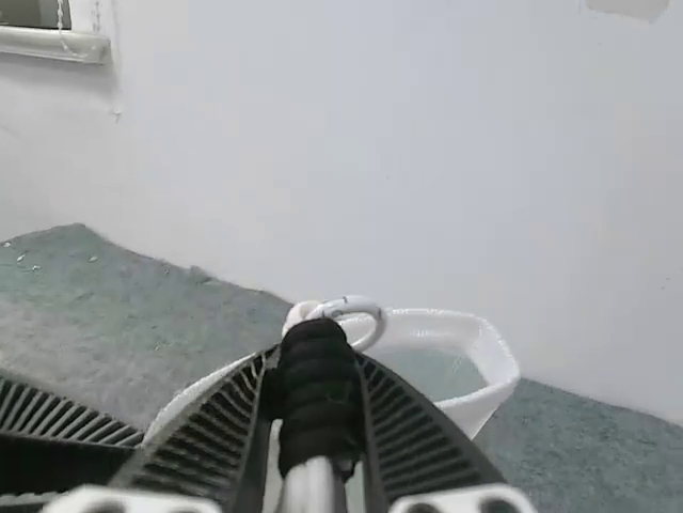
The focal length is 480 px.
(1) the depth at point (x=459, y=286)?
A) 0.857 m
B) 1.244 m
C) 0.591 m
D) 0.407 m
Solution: C
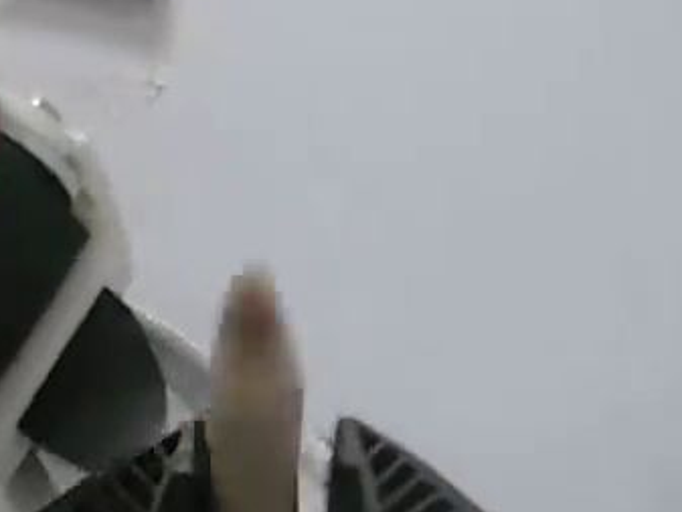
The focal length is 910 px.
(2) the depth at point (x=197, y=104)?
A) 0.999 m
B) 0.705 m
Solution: B
